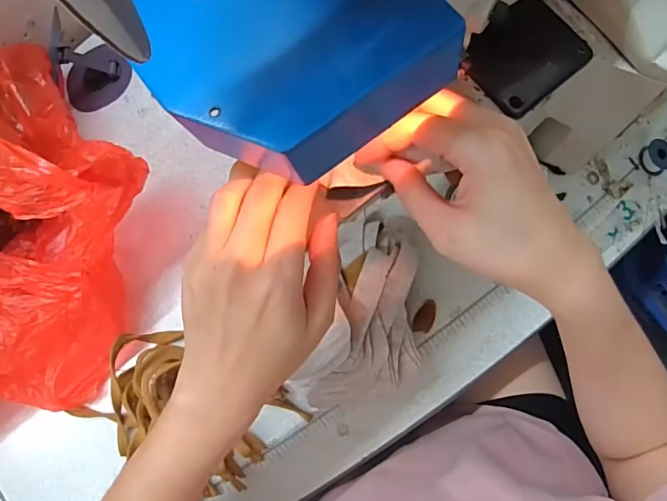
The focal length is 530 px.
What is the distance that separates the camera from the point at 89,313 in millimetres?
398

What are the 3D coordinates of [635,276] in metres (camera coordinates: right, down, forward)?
(0.450, 0.029, 0.681)

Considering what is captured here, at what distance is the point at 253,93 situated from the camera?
7.01 inches

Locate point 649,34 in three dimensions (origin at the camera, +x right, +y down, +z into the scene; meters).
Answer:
(0.197, -0.134, 0.259)

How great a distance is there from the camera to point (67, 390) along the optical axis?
449mm

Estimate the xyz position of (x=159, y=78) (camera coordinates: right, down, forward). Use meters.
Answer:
(-0.064, -0.066, 0.184)

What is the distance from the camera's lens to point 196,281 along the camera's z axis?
0.25m

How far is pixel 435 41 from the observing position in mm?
175

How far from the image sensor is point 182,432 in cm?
26.8

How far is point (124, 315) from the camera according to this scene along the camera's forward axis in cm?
45.1

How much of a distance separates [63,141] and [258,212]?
26.1cm

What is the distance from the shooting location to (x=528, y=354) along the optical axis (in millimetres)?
536

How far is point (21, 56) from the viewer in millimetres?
425
